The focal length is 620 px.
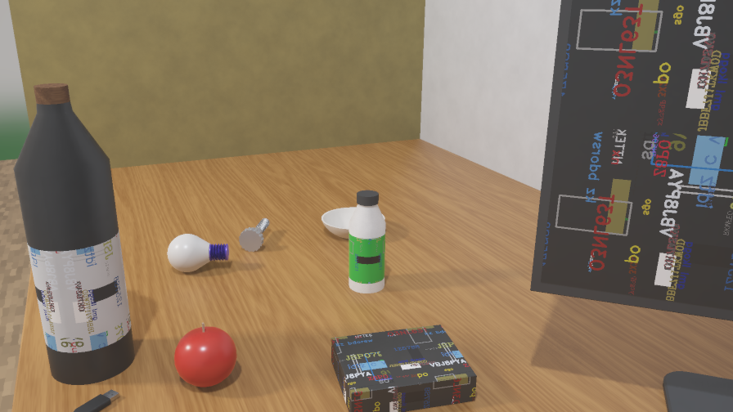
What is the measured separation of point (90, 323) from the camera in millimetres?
645

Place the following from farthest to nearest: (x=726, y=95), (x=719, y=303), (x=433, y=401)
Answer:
(x=433, y=401), (x=719, y=303), (x=726, y=95)

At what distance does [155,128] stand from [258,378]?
0.957 metres

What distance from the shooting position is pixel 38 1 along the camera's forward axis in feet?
4.262

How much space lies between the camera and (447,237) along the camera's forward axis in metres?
1.072

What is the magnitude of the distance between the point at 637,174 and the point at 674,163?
3.1 centimetres

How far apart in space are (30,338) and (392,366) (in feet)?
1.461

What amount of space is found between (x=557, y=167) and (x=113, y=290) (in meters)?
0.468

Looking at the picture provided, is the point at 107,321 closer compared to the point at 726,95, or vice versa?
the point at 726,95

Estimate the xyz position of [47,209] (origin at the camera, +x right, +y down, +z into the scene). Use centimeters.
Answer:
(-30.7, 0.4, 59.8)

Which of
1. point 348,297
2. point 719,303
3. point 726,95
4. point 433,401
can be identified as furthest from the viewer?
point 348,297

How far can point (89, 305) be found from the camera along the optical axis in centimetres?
64.0

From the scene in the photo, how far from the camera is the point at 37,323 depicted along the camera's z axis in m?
0.785

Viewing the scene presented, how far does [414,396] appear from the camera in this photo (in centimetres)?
62.3

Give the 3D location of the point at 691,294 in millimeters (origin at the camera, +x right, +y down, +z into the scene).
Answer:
(297, 81, 568)

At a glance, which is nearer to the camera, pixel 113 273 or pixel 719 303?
pixel 719 303

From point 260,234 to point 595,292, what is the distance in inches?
22.13

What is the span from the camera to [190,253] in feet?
2.955

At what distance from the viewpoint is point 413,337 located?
0.702 meters

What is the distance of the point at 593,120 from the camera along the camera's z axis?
21.60 inches

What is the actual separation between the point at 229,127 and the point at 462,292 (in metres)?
0.880

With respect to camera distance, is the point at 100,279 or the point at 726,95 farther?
the point at 100,279

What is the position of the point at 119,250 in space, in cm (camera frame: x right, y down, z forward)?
(-26.4, 4.8, 66.3)
